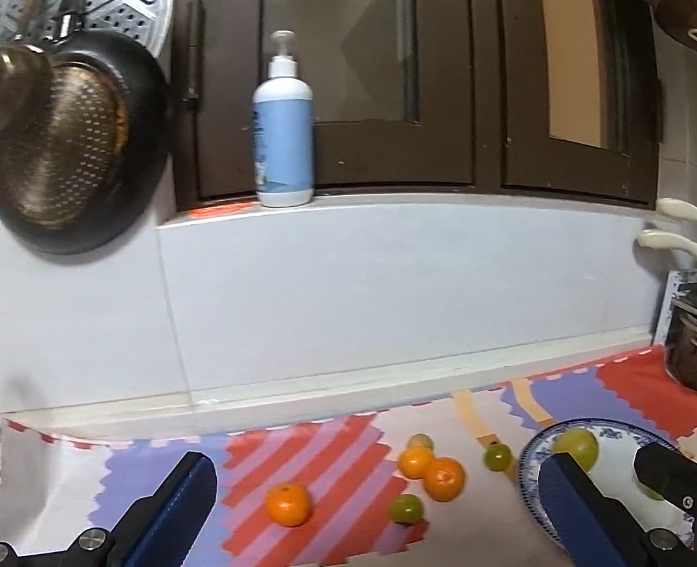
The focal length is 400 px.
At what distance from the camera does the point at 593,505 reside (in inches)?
2.68

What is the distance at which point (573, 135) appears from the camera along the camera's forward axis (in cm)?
50.0

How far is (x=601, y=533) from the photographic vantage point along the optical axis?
2.31 inches

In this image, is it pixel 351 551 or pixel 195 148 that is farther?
pixel 195 148

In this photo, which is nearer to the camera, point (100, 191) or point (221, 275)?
point (100, 191)

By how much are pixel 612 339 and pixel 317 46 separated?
1.932 feet

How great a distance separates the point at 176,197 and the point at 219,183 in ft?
0.17

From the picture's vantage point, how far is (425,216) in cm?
41.4

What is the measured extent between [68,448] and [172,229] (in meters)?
0.28

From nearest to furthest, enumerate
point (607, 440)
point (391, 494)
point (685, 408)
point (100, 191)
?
point (100, 191) → point (391, 494) → point (607, 440) → point (685, 408)

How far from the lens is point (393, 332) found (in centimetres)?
44.5

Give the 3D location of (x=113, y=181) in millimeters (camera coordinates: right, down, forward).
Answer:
(-207, -97, 302)

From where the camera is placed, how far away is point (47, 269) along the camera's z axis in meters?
0.34

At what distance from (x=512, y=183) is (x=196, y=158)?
15.60 inches

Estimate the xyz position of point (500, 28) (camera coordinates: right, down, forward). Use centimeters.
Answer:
(19.3, -35.5, 43.3)

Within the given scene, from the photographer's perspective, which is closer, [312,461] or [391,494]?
[391,494]

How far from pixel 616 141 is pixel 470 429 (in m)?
0.52

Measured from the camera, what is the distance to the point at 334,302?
16.55 inches

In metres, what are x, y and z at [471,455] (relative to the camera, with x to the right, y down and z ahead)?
(0.128, 0.178, 0.374)

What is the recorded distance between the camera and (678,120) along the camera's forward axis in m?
0.47

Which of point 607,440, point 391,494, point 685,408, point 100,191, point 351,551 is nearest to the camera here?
point 351,551

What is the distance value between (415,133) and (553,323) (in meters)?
0.31

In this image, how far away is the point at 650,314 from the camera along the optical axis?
537mm
